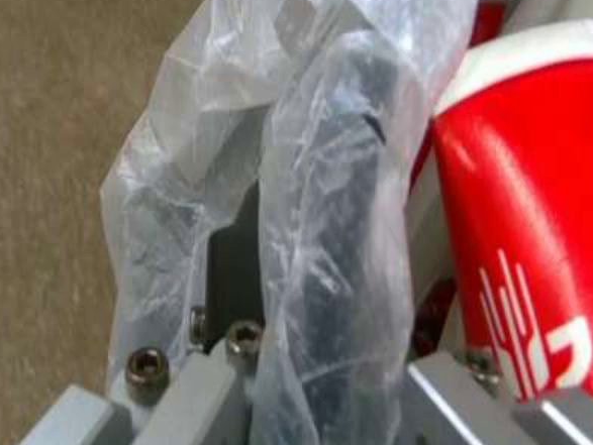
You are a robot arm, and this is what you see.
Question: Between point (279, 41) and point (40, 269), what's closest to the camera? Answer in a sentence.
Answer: Point (279, 41) is closer.

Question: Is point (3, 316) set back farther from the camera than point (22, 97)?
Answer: No

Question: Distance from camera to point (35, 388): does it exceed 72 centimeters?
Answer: No

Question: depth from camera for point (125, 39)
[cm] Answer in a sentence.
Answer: That's 46.5 centimeters.

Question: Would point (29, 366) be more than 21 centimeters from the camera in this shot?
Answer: Yes

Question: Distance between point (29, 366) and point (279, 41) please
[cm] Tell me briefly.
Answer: ~30.8 centimeters

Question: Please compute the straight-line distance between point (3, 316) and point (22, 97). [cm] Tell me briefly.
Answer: approx 14.5 centimeters

